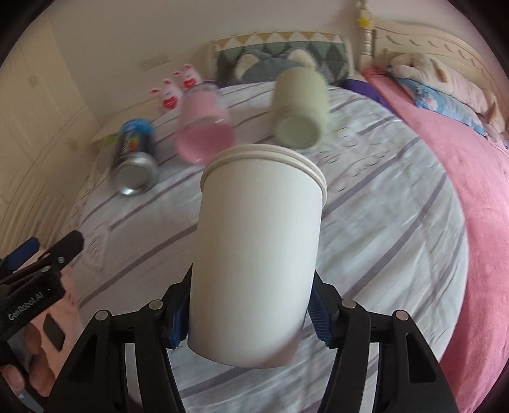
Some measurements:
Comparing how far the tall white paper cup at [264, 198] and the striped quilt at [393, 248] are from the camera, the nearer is the tall white paper cup.
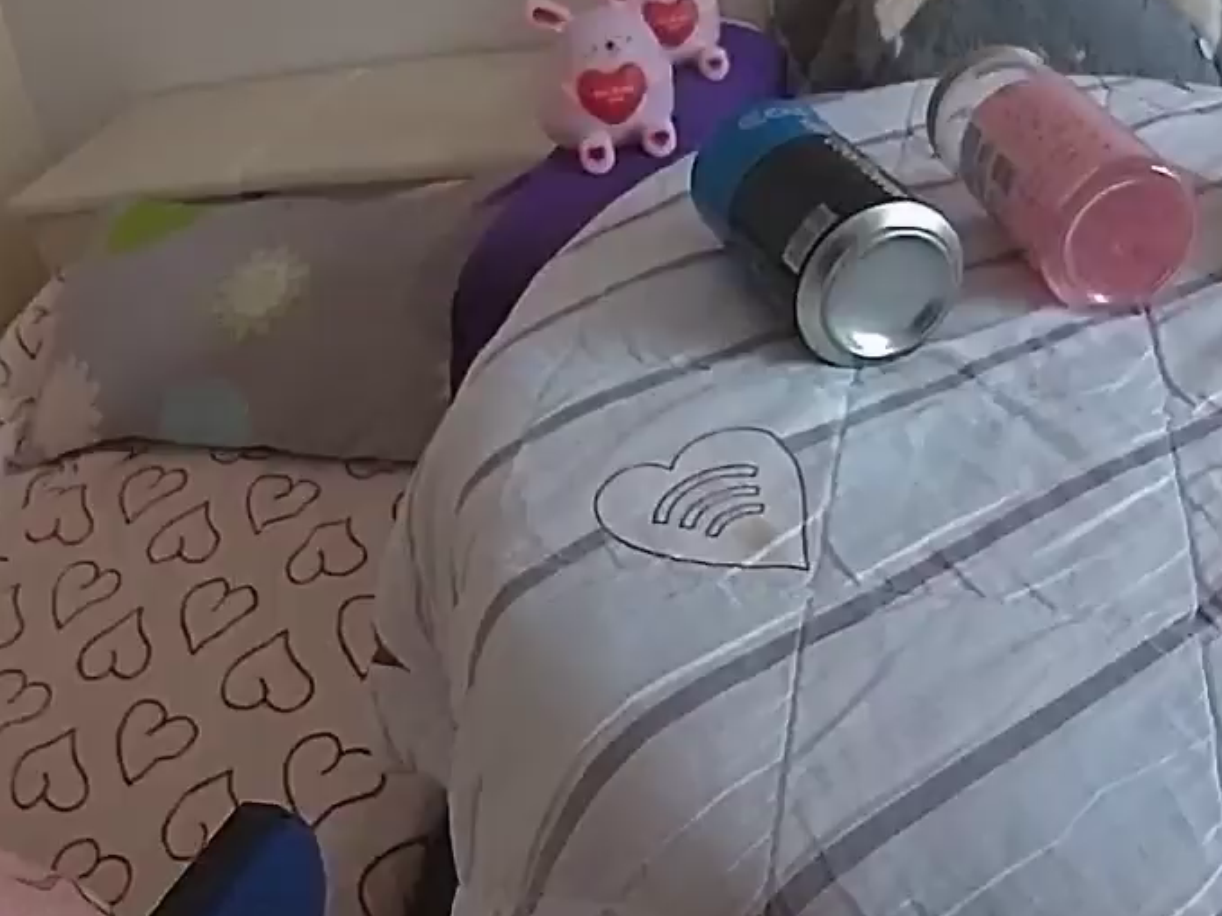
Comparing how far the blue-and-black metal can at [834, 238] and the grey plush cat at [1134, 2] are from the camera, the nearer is the blue-and-black metal can.
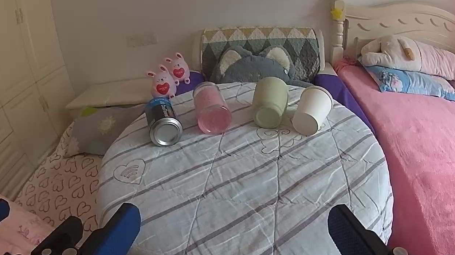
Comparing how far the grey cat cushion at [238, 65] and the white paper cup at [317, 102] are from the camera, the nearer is the white paper cup.
